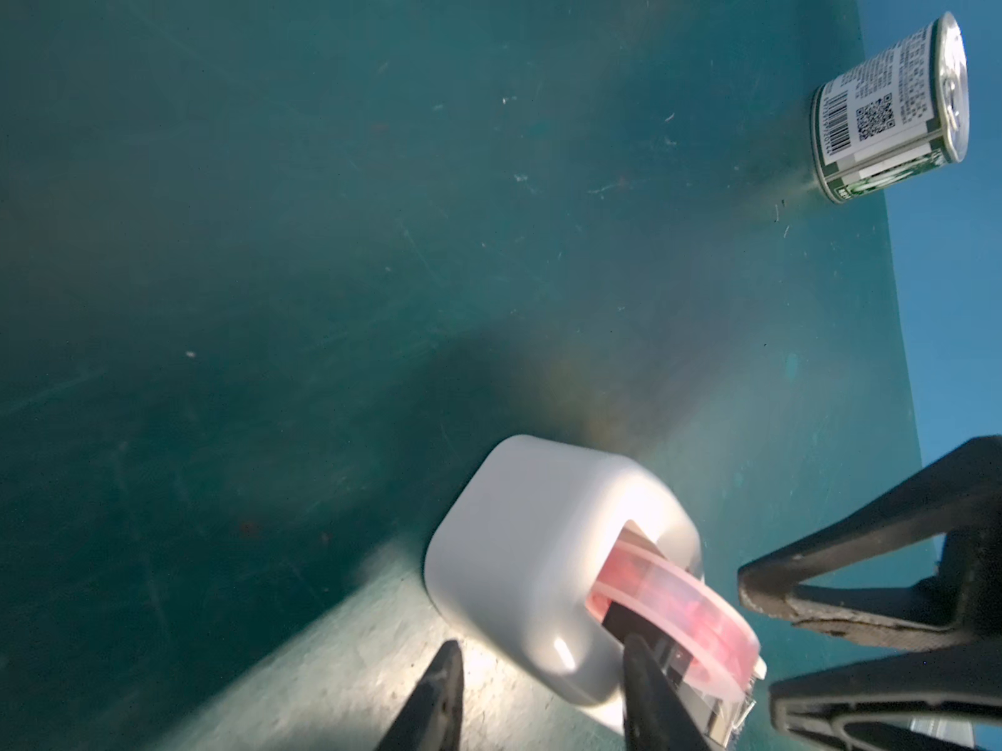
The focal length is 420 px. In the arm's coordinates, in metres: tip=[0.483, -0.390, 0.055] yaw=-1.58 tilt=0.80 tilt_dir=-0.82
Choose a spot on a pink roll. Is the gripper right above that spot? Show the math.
Pink roll: pixel (664, 604)
Where the gripper would land: (546, 622)
Error right in the image: about 0.022 m
Error up in the image: about 0.003 m
Image right, in the arm's axes = (cos(yaw), sin(yaw)) = (cos(-1.58), sin(-1.58)) = (-0.009, -1.000)
Image up, in the arm's axes = (-sin(yaw), cos(yaw)) = (1.000, -0.009)
Move = error right * image right + error up * image up = 0.022 * (-0.009, -1.000) + 0.003 * (1.000, -0.009) = (0.003, -0.022) m
Goal = tip + move = (0.483, -0.390) + (0.003, -0.022) = (0.486, -0.412) m
Length of the move = sqrt(0.003^2 + (-0.022)^2) = 0.022 m
Lined up (within 0.02 m)? 0.022 >= 0.02, so no
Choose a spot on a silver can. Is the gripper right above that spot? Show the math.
Silver can: pixel (891, 106)
Where the gripper would land: (546, 622)
Error right in the image: about 0.229 m
Error up in the image: about 0.200 m
Image right, in the arm's axes = (cos(yaw), sin(yaw)) = (cos(-1.58), sin(-1.58)) = (-0.009, -1.000)
Image up, in the arm's axes = (-sin(yaw), cos(yaw)) = (1.000, -0.009)
Move = error right * image right + error up * image up = 0.229 * (-0.009, -1.000) + 0.200 * (1.000, -0.009) = (0.198, -0.231) m
Goal = tip + move = (0.483, -0.390) + (0.198, -0.231) = (0.681, -0.621) m
Length of the move = sqrt(0.198^2 + (-0.231)^2) = 0.304 m
Lined up (within 0.02 m)? 0.304 >= 0.02, so no
